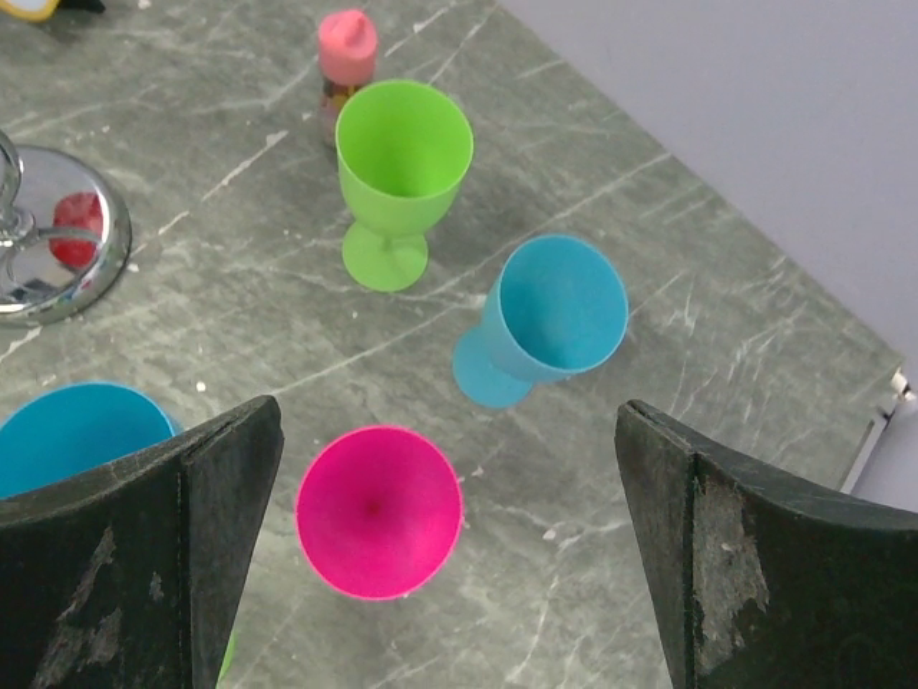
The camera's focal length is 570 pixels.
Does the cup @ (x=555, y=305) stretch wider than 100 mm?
No.

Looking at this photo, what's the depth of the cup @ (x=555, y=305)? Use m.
It's roughly 0.394 m from the lens.

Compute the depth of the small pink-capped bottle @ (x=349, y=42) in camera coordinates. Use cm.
That's 39.2 cm.

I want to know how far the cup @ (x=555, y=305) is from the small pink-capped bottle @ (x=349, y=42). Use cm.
My estimate is 23.4 cm.

